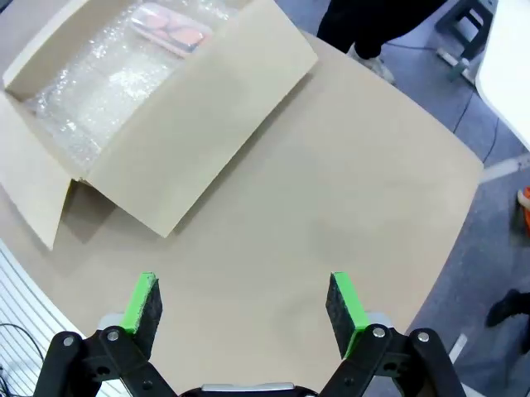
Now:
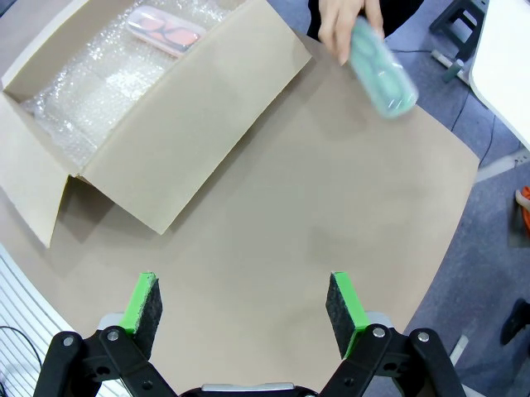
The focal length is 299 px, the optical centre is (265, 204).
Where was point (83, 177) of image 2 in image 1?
[86, 181]
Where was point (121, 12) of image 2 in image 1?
[124, 9]
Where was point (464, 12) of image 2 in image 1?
[471, 11]
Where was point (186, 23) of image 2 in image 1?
[191, 21]
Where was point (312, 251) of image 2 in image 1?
[315, 255]
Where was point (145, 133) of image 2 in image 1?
[149, 136]
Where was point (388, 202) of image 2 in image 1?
[392, 206]
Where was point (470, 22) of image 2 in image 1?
[477, 21]
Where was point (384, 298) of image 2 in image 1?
[385, 303]
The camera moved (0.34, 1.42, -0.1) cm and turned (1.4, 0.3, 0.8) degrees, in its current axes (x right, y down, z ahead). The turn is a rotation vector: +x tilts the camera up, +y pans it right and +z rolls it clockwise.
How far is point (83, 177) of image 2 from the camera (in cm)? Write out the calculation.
In image 1: (86, 181)
Lens distortion: too large to triangulate
Depth by eye ≈ 30.2 cm
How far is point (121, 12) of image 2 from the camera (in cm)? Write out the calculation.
In image 1: (124, 9)
Lens distortion: too large to triangulate
Depth by eye ≈ 42.9 cm
